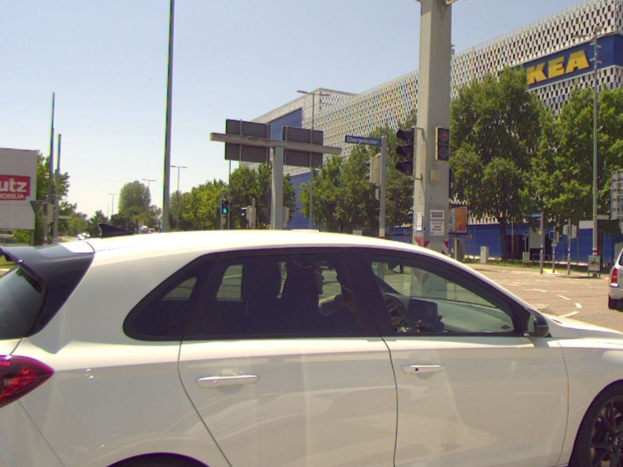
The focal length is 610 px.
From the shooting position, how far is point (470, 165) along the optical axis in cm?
5839

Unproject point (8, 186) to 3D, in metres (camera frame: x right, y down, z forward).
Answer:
(-16.36, -2.48, 33.97)

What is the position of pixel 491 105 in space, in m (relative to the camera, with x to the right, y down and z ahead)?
(17.78, -12.13, 58.78)

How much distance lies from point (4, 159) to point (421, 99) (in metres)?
29.9

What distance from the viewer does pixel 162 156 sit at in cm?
2268

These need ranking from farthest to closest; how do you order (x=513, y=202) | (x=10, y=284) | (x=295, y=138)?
1. (x=513, y=202)
2. (x=295, y=138)
3. (x=10, y=284)

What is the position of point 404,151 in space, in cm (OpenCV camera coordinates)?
(160, -135, 1033)

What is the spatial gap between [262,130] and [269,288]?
2565 cm

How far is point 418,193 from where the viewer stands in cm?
1041

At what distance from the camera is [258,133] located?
89.1ft

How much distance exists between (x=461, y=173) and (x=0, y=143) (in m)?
41.5

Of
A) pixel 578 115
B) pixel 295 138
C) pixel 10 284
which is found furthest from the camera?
pixel 578 115

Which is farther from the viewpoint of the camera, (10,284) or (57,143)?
(57,143)

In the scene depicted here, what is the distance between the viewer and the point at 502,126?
58.5 meters

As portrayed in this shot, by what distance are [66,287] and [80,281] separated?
0.06 m

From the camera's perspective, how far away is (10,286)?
86.6 inches

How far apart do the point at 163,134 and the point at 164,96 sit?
1.36 meters

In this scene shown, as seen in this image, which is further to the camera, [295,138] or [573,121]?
[573,121]

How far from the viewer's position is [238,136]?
26899mm

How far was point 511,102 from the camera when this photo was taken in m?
59.9

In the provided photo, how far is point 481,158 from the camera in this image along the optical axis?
6193cm

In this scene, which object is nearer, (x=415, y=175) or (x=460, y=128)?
(x=415, y=175)

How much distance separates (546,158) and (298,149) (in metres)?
32.0
